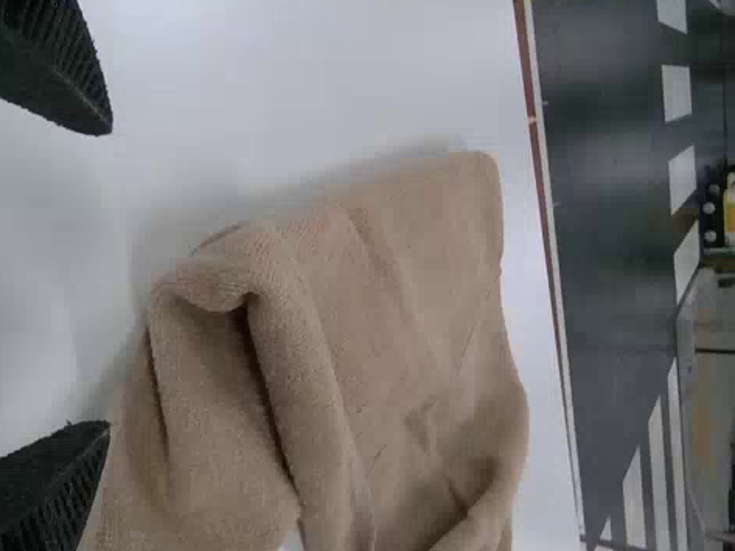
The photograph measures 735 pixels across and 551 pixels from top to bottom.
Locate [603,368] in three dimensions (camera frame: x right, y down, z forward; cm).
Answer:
(150.2, 59.4, 392.2)

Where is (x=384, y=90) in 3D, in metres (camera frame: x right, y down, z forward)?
(0.011, -0.118, 0.389)

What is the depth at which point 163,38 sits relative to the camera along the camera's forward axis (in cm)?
25.2

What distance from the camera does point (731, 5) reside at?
10.975m

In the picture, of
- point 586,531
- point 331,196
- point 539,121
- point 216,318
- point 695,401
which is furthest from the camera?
point 695,401

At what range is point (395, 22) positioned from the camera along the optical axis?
1.314 ft

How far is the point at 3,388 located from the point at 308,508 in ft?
0.485

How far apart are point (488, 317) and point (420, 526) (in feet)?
0.530

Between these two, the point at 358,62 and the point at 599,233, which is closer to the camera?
the point at 358,62

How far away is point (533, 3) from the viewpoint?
9.792 ft

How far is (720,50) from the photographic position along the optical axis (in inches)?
387.94

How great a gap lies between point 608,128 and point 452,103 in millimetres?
4087

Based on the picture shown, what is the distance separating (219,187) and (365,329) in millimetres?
106

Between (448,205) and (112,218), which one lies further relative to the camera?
(448,205)

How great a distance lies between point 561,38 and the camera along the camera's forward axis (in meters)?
3.347

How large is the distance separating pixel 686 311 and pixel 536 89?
4371 mm

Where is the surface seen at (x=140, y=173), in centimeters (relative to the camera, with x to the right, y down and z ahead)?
(-9.1, -4.1, 24.2)

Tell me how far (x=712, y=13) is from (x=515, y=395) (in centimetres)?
1071.5

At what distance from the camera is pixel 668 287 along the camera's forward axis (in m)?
5.910

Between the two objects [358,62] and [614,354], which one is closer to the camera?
[358,62]

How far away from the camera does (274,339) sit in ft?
0.775

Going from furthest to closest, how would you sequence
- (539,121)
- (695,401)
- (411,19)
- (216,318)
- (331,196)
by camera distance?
(695,401)
(539,121)
(411,19)
(331,196)
(216,318)

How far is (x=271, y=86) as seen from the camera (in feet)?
0.999
